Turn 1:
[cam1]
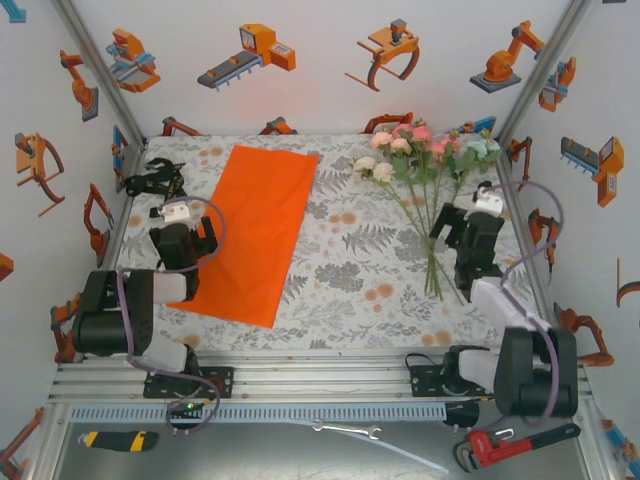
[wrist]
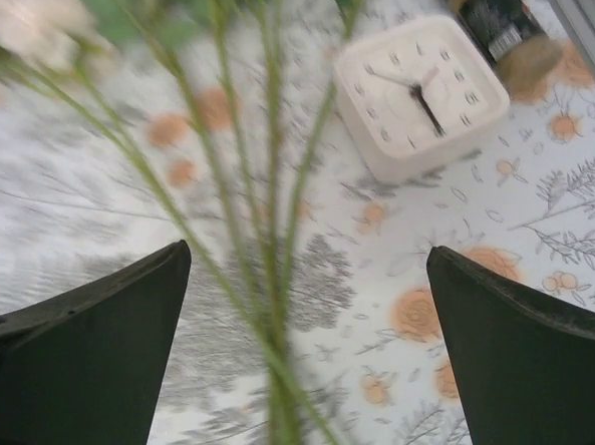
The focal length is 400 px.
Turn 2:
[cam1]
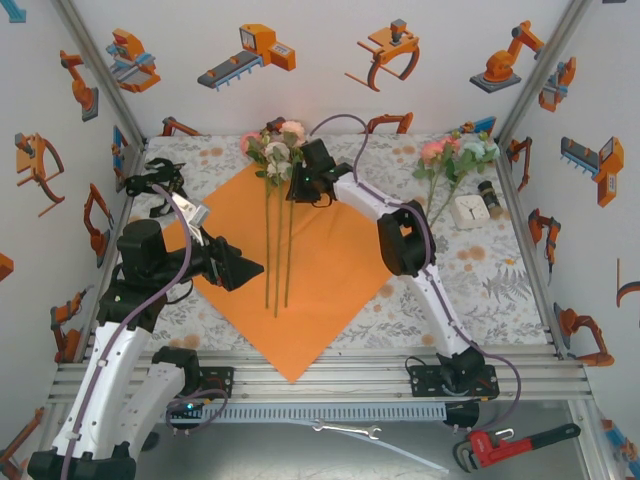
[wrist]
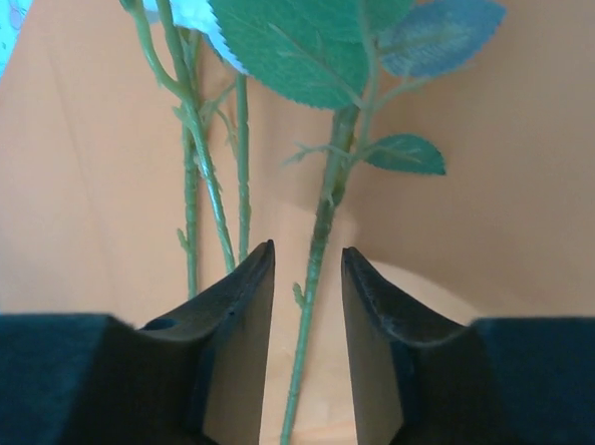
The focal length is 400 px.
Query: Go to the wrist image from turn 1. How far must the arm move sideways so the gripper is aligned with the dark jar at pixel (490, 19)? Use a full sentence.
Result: Taken left-right from the claw, the dark jar at pixel (490, 19) is located 4.5 inches right.
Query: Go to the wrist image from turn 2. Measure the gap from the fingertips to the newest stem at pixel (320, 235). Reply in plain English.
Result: Straight-line range from the fingertips to the newest stem at pixel (320, 235): 0.4 inches.
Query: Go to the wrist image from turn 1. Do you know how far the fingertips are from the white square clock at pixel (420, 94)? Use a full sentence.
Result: The white square clock at pixel (420, 94) sits 5.6 inches from the gripper's fingertips.
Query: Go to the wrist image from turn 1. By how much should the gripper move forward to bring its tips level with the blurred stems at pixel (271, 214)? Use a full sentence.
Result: The forward distance from the fingertips along the approach axis to the blurred stems at pixel (271, 214) is 3.2 inches.
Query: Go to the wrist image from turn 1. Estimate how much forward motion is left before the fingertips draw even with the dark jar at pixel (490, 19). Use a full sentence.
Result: Counting only the direction the gripper points, the dark jar at pixel (490, 19) is ahead of the jaw tips by 6.7 inches.
